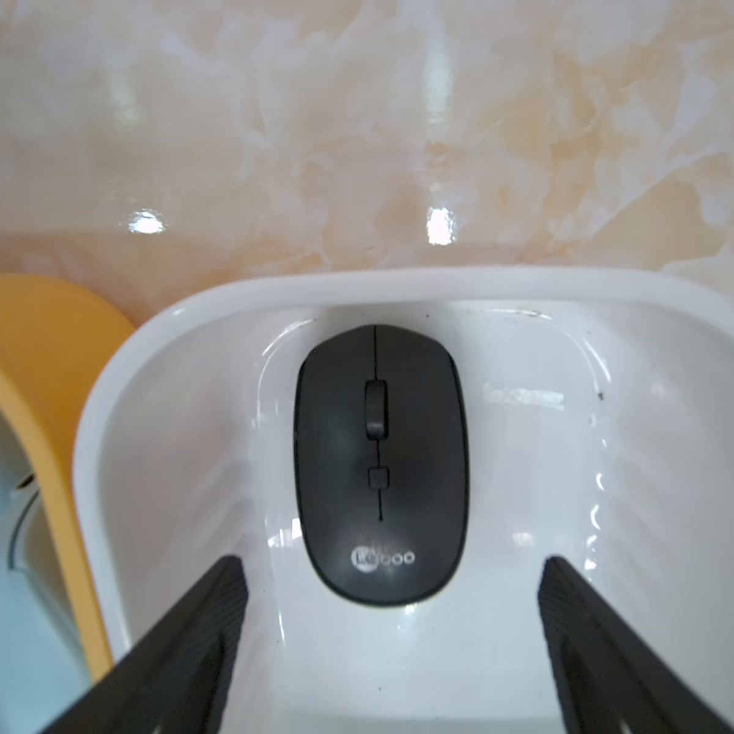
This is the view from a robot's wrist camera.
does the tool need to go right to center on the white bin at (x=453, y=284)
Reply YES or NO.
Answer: YES
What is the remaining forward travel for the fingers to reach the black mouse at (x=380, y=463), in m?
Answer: 0.037m or so.
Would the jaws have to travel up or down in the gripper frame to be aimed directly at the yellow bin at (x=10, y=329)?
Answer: Move up.
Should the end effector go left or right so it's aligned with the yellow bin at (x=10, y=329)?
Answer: It's left for the yellow bin at (x=10, y=329).
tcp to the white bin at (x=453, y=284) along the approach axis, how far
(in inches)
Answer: Close to 0.3in.
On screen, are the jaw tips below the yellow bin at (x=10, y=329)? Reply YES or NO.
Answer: YES.
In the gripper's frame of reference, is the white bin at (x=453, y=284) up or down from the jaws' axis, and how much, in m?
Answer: Move 0.066m up.
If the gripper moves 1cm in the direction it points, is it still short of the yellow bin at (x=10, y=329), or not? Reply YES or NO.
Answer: YES
